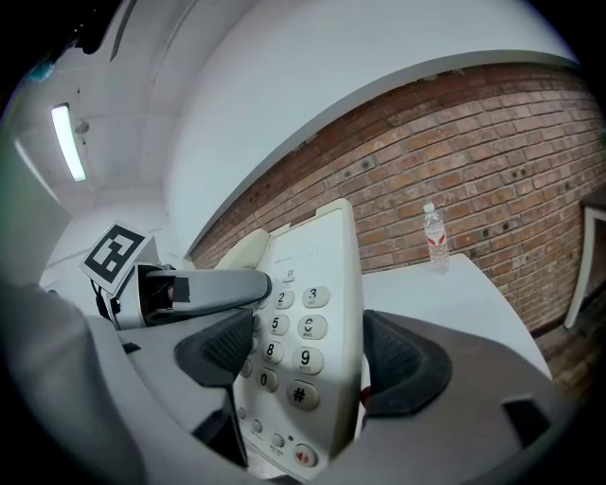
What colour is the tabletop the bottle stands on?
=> The tabletop is white.
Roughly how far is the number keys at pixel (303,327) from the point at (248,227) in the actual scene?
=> 106.0 cm
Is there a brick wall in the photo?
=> Yes, there is.
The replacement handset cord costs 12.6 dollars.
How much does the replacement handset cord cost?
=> The replacement handset cord costs 12.6 dollars.
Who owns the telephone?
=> The photo can't tell.
